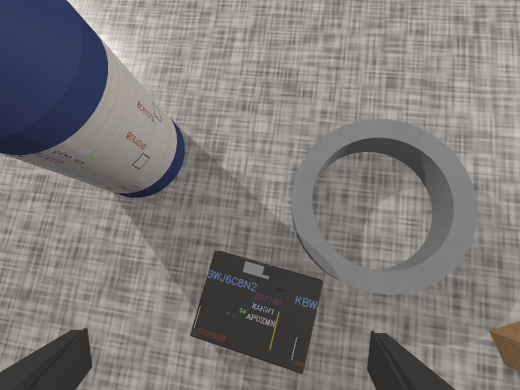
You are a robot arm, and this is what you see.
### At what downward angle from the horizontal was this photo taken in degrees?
77

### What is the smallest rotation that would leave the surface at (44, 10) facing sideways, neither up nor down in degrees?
34

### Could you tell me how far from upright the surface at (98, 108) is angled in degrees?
1

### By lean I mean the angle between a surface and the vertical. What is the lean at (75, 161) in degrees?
0

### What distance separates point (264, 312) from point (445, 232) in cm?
10.9

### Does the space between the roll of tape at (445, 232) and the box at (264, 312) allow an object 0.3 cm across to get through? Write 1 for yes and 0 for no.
1

